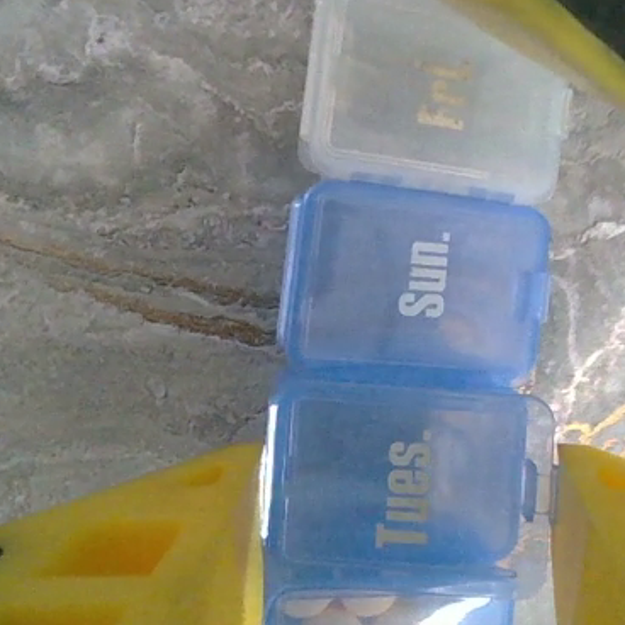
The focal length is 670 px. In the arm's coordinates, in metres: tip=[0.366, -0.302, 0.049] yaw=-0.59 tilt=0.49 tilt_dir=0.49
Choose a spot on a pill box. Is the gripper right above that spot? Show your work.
Pill box: at (416, 275)
Spot straight below the gripper: (408, 486)
Offset right in the picture ≈ 0.003 m
Offset up in the picture ≈ 0.028 m
Picture right, in the arm's axes = (cos(yaw), sin(yaw)) = (cos(-0.59), sin(-0.59)) = (0.831, -0.556)
Picture up, in the arm's axes = (-sin(yaw), cos(yaw)) = (0.556, 0.831)
Move = offset right × picture right + offset up × picture up = 0.003 × (0.831, -0.556) + 0.028 × (0.556, 0.831) = (0.018, 0.022) m
Goal = tip + move = (0.366, -0.302) + (0.018, 0.022) = (0.384, -0.280) m
Distance to move = √(0.018² + 0.022²) = 0.028 m
Lined up (within 0.02 m)? 0.028 ≥ 0.02, so no
